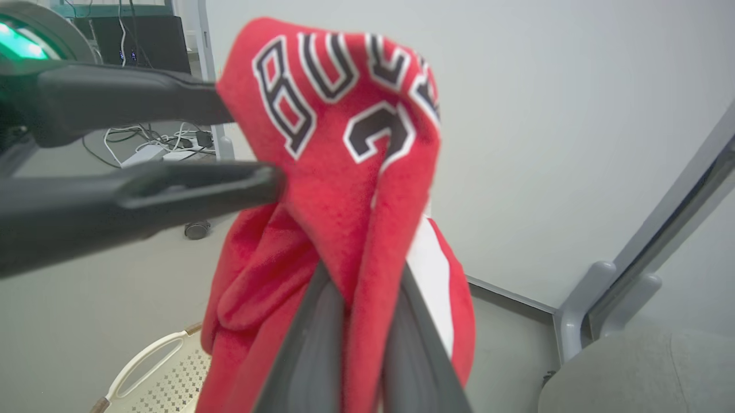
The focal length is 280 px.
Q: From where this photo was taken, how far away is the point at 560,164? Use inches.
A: 19 in
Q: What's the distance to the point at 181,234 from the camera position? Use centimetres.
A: 79 cm
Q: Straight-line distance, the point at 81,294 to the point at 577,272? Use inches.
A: 42 in
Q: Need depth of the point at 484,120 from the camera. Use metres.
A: 0.50 m
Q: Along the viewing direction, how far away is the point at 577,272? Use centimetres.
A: 56 cm
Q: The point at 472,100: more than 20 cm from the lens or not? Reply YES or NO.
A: YES
